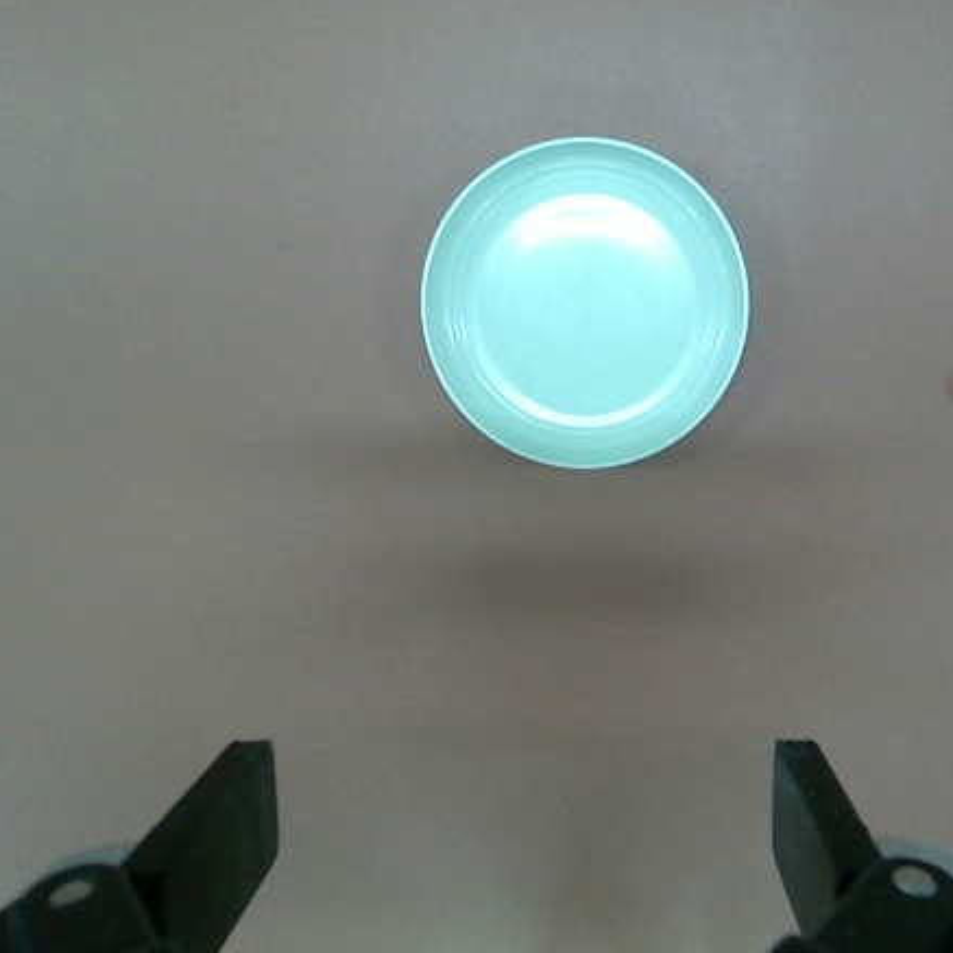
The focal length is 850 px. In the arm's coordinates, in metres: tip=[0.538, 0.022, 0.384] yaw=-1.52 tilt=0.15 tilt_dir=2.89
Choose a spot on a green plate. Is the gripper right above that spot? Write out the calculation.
Green plate: at (585, 302)
Going straight down, the gripper lands at: (591, 397)
Gap right in the image ≈ -0.003 m
Gap up in the image ≈ 0.060 m
Image right, in the arm's axes = (cos(yaw), sin(yaw)) = (cos(-1.52), sin(-1.52)) = (0.051, -0.999)
Image up, in the arm's axes = (-sin(yaw), cos(yaw)) = (0.999, 0.051)
Move = gap right · image right + gap up · image up = -0.003 · (0.051, -0.999) + 0.060 · (0.999, 0.051) = (0.060, 0.006) m
Target = tip + move = (0.538, 0.022) + (0.060, 0.006) = (0.598, 0.028) m
Distance to move = √(0.060² + 0.006²) = 0.060 m
Lined up (within 0.02 m)? 0.060 ≥ 0.02, so no
